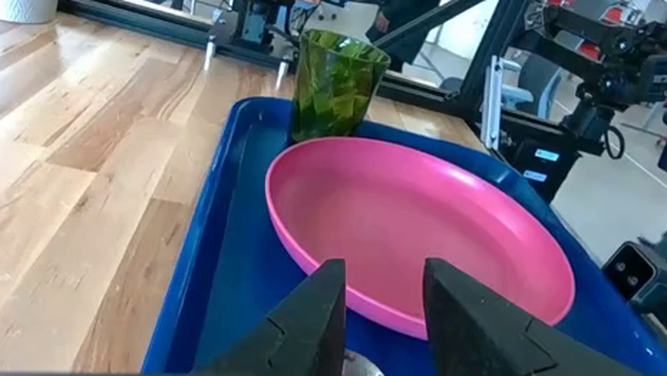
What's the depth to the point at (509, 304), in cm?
Roughly 7.9 cm.
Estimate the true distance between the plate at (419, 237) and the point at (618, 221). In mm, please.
Around 3102 mm, point to point.
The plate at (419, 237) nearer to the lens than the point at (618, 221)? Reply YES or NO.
YES
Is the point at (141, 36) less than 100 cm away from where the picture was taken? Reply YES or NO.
YES
